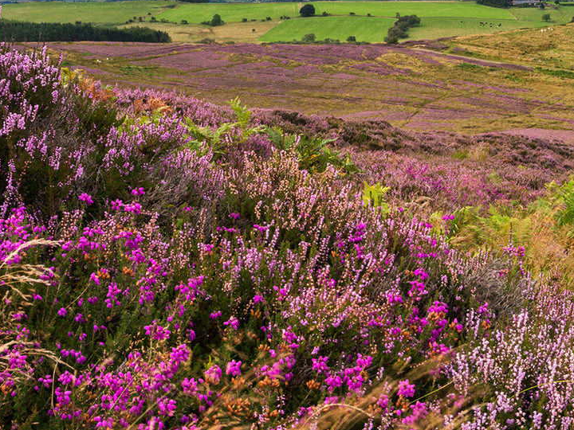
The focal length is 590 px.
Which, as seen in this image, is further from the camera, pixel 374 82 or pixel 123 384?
pixel 374 82

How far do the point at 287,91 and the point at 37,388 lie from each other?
54.4 m

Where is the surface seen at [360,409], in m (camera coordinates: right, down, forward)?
(0.28, 0.72, 2.20)

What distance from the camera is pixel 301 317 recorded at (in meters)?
2.76

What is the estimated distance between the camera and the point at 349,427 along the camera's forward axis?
7.65 ft

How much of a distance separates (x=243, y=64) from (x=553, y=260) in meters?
65.9

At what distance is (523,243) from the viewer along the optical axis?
21.2 feet

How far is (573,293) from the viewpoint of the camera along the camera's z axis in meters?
4.45

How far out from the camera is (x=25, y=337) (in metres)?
2.53

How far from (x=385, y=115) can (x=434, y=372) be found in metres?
43.0

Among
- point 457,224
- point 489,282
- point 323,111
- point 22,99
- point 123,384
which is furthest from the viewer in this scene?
point 323,111

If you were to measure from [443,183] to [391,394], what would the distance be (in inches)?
382

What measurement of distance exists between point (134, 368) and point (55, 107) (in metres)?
3.25

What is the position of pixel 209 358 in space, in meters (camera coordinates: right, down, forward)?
(-0.32, 0.62, 2.66)

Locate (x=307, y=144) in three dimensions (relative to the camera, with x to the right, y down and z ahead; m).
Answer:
(0.36, -1.13, 9.40)

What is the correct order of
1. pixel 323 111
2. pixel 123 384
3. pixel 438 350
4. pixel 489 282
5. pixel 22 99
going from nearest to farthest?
pixel 123 384, pixel 438 350, pixel 489 282, pixel 22 99, pixel 323 111

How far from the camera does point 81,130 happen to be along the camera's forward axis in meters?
4.98

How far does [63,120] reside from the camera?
191 inches

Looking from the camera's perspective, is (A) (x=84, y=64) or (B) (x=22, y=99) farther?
(A) (x=84, y=64)

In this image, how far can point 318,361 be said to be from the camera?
2.50m

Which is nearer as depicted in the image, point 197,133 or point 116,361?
point 116,361

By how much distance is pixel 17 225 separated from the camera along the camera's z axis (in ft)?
10.5

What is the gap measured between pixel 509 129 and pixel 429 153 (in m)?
22.5
